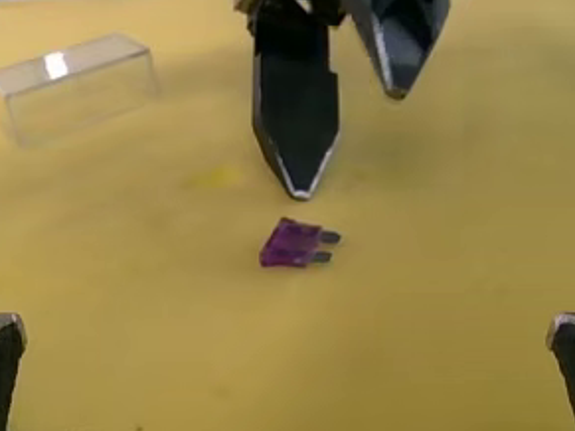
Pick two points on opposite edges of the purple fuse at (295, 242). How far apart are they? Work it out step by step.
Real size ≈ 2.0 cm
Edges: (267, 242), (336, 242)
Apparent size = 336 - 267 = 69 px
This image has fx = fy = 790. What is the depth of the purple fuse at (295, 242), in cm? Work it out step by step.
Depth = focal length × real size / apparent size = 790 × 2.0 / 69 = 22.9 cm
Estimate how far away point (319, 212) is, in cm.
23.7
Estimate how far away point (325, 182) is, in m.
0.25
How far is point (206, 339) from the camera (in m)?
0.20
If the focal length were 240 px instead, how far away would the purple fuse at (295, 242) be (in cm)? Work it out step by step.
Depth = focal length × real size / apparent size = 240 × 2.0 / 69 = 7.0 cm
